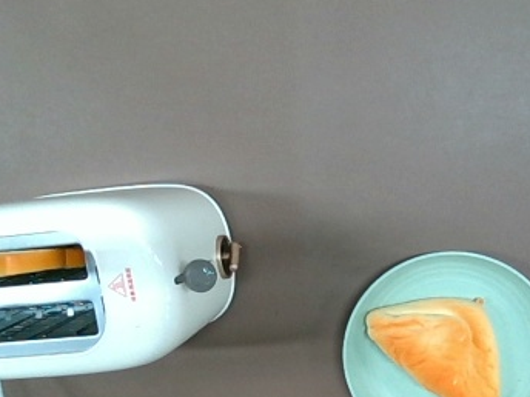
Give your best guess for how wide the pastry is. I need it in cm. 10.0 cm.
The cream-white toaster — depth in cm? 43.1 cm.
Checking: how far is the cream-white toaster at (x=59, y=276) from the pastry at (x=438, y=350) in cm? 31.0 cm.
What's the range from the camera to the green plate in cm? 56.0 cm.
